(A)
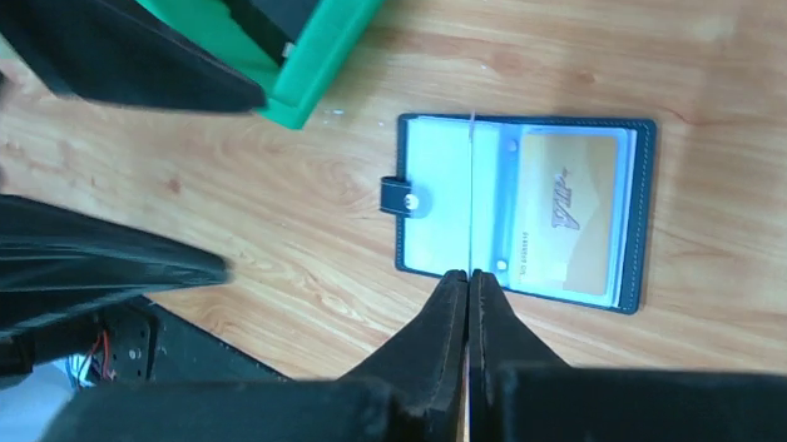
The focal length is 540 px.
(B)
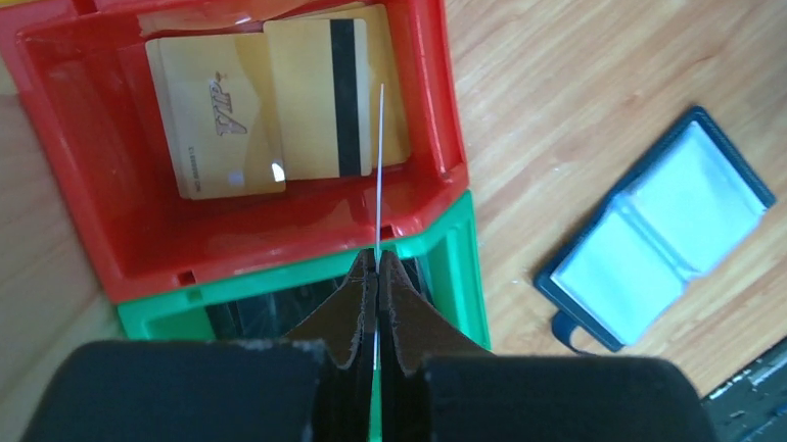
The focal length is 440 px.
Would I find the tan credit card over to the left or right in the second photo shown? left
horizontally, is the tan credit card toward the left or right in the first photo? right
